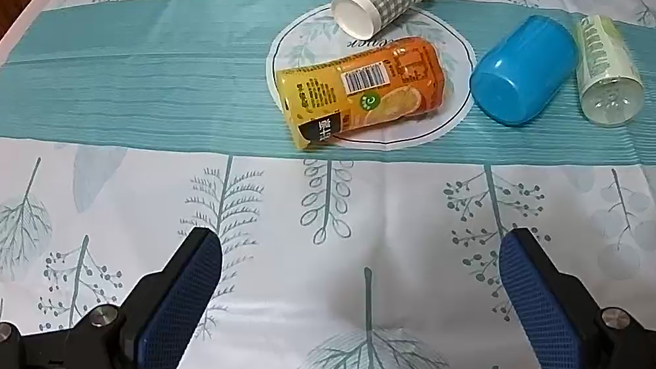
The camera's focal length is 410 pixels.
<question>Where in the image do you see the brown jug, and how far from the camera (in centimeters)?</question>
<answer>not visible</answer>
